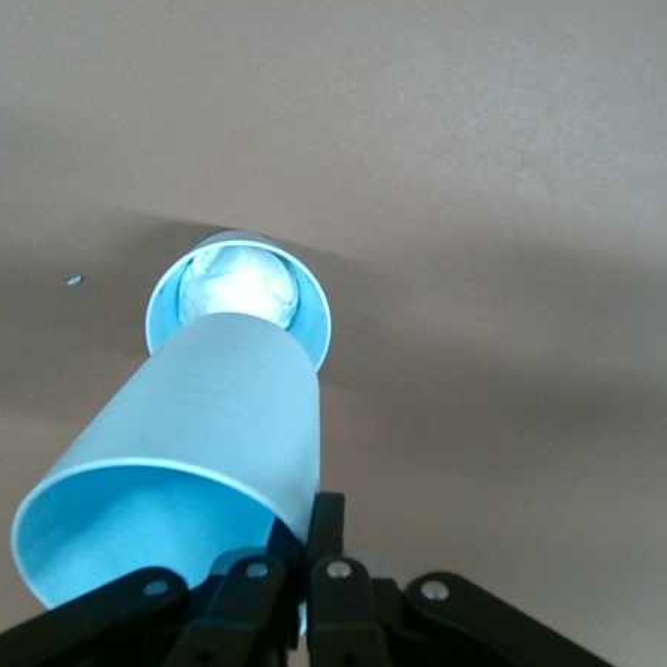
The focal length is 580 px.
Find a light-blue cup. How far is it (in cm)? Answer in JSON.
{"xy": [219, 471], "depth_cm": 13.1}
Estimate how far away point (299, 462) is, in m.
0.160
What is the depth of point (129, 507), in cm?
18.7
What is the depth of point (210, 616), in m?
0.100
